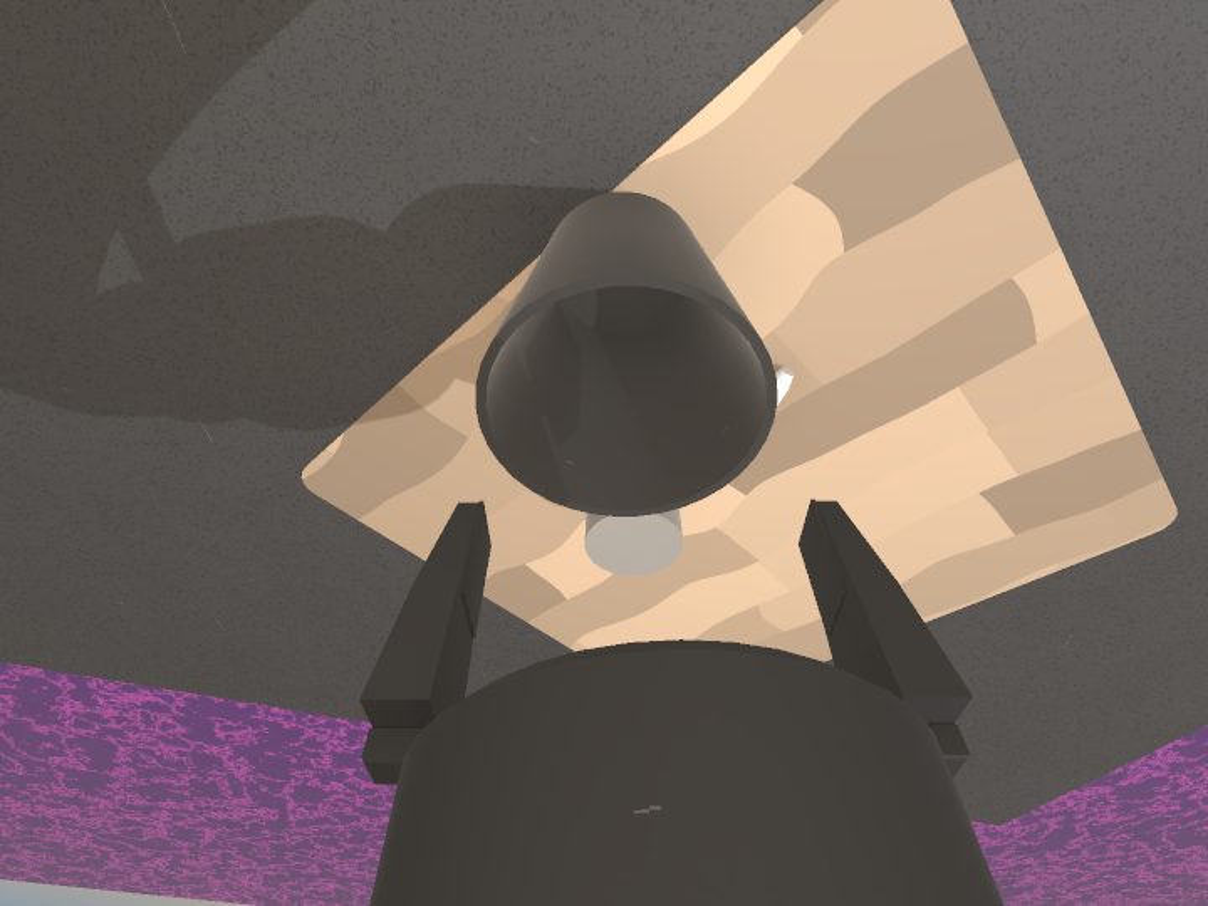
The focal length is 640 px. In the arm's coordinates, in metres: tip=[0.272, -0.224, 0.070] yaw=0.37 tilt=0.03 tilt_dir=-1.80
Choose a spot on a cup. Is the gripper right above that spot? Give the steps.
Cup: pixel (624, 368)
Going straight down, the gripper lands at: (633, 276)
Gap right in the image ≈ -0.003 m
Gap up in the image ≈ -0.029 m
Image right, in the arm's axes = (cos(yaw), sin(yaw)) = (cos(0.37), sin(0.37)) = (0.932, 0.362)
Image up, in the arm's axes = (-sin(yaw), cos(yaw)) = (-0.362, 0.932)
Move = gap right · image right + gap up · image up = -0.003 · (0.932, 0.362) + (-0.029) · (-0.362, 0.932) = (0.008, -0.028) m
Goal = tip + move = (0.272, -0.224) + (0.008, -0.028) = (0.280, -0.252) m
Distance to move = √(0.008² + (-0.028)²) = 0.029 m
Lined up (within 0.02 m)? 0.029 ≥ 0.02, so no
